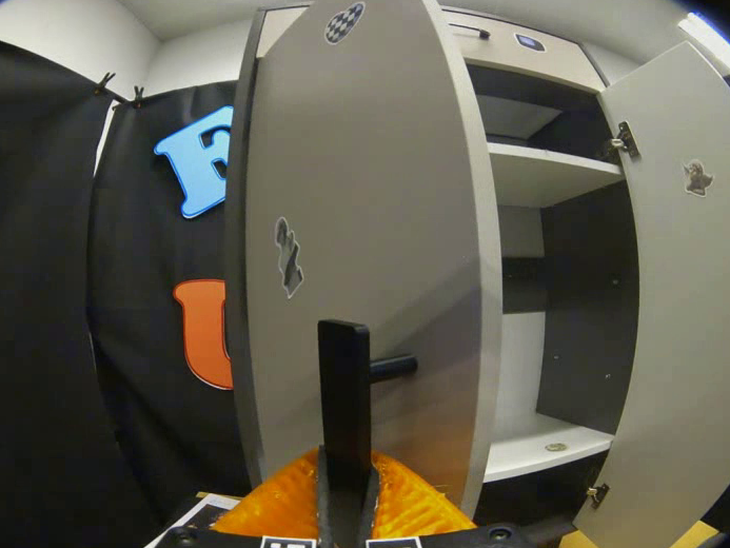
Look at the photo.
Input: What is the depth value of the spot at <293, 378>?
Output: roughly 22 cm
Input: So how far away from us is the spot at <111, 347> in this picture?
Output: roughly 64 cm
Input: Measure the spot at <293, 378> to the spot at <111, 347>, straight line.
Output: roughly 72 cm
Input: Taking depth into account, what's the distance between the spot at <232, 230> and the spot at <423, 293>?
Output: roughly 22 cm
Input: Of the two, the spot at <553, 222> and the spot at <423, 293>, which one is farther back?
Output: the spot at <553, 222>
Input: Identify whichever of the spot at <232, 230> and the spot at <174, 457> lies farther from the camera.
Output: the spot at <174, 457>
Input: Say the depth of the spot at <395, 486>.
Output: roughly 10 cm
